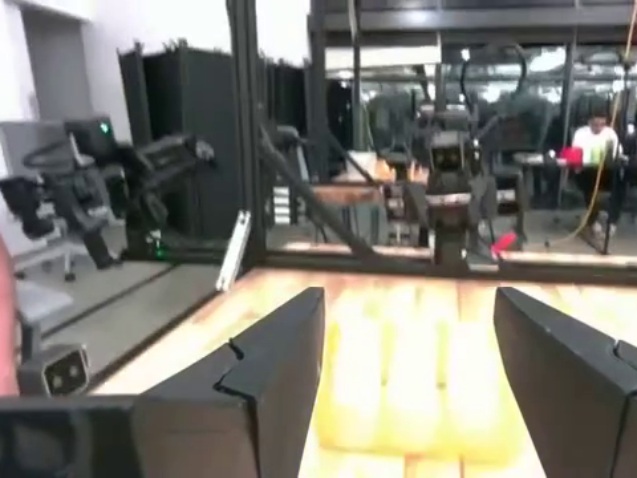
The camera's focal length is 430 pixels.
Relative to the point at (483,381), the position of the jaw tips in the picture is higher.
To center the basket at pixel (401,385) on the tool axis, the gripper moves 0.7 cm right and 17.1 cm down.
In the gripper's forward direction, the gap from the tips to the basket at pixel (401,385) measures 18.0 cm.
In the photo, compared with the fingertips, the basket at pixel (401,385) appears lower.
